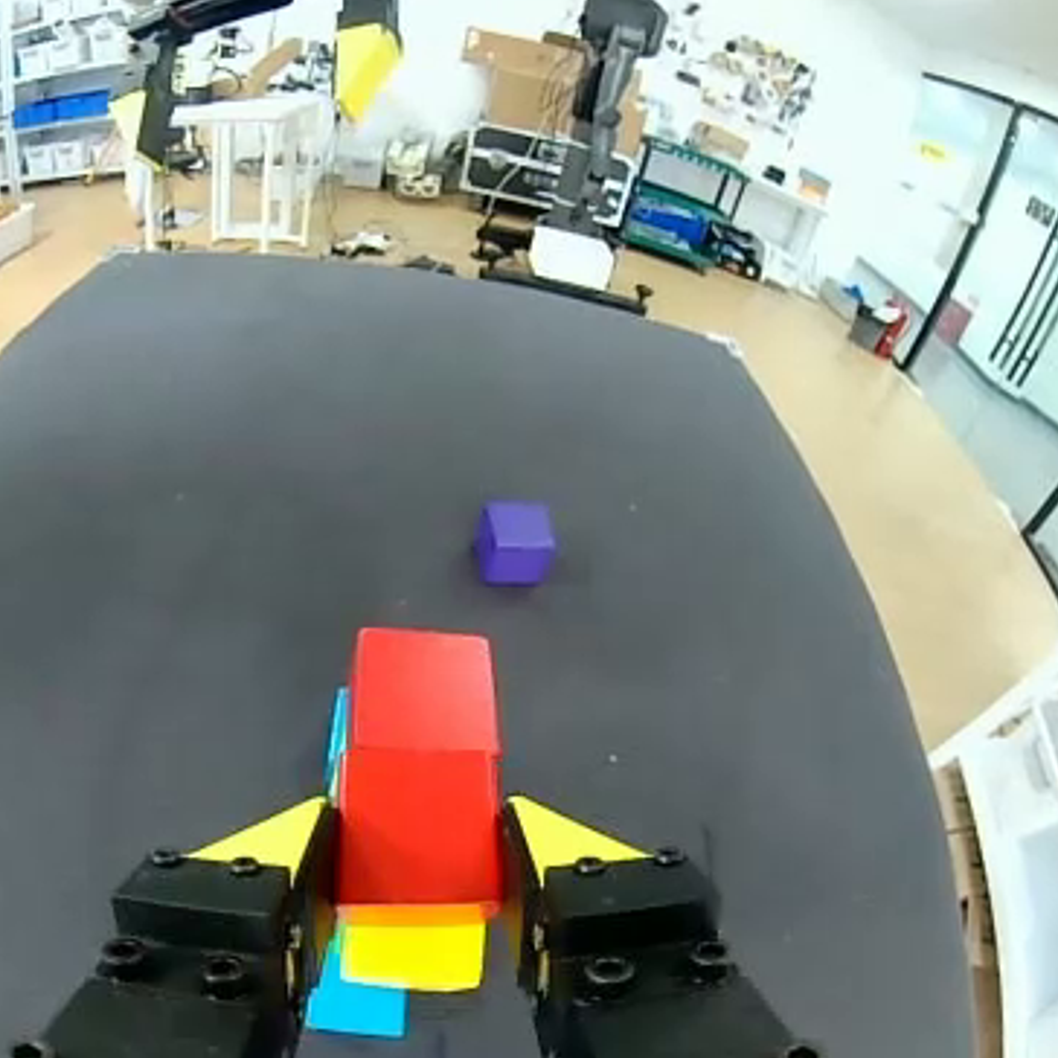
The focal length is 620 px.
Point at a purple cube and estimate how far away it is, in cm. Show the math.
Location: (515, 544)
Endpoints: (514, 504), (514, 582)
Span in the image = 582 - 504 = 78 px
Physical span: about 3.9 cm
Distance from the camera = focal length * physical span / span in the image = 620 * 3.9 / 78 = 31.0 cm
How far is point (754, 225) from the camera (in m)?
3.375
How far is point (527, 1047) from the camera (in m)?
0.173
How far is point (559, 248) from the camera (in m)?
2.087
